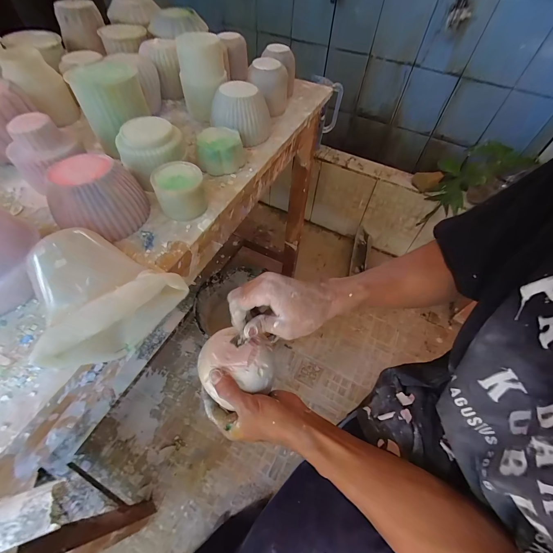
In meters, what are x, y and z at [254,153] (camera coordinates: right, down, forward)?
(-0.039, -0.213, 0.471)

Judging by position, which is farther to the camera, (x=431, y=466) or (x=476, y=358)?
(x=431, y=466)

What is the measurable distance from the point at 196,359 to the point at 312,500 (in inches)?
30.75

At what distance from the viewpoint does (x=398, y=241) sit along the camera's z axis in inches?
49.67

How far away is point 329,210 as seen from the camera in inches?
51.72

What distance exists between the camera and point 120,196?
328mm

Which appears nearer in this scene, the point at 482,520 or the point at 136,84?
the point at 482,520

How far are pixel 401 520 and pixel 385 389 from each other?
14.9 centimetres

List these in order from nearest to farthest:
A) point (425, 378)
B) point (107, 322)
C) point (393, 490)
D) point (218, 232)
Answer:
point (107, 322)
point (393, 490)
point (425, 378)
point (218, 232)

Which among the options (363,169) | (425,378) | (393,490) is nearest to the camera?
(393,490)

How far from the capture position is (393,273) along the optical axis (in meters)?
0.349

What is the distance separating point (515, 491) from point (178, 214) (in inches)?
17.20

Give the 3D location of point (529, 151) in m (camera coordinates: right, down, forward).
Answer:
(0.971, -0.480, 1.045)

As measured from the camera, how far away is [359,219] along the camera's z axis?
1298mm

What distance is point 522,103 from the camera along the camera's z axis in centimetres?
114.8

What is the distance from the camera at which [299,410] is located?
334mm

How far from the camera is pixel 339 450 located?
304 millimetres

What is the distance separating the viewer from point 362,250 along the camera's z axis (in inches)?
49.82

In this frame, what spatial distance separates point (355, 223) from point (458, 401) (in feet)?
3.730

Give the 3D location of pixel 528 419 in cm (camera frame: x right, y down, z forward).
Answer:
(21.3, 12.1, 23.0)

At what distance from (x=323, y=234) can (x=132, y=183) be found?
1.111m

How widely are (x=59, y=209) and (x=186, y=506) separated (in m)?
0.860

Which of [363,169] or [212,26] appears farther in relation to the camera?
[212,26]
